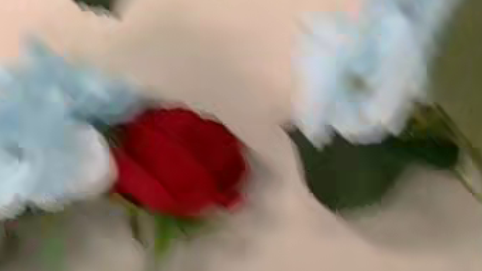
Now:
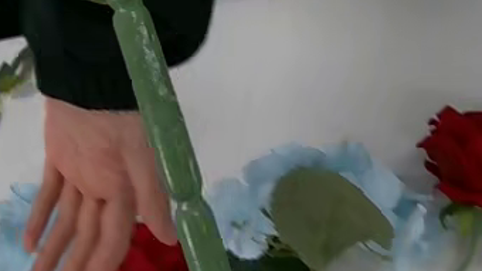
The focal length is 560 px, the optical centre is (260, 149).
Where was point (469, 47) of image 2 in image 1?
out of view
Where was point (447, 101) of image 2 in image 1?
out of view
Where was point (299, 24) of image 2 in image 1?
out of view
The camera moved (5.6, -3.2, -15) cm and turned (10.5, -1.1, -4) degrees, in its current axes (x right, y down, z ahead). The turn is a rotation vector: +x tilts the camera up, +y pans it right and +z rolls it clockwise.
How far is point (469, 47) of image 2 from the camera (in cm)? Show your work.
In image 1: out of view, so can't triangulate
Depth by eye ≈ 44.2 cm
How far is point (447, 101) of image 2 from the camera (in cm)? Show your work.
In image 1: out of view, so can't triangulate
Depth by eye ≈ 43.5 cm
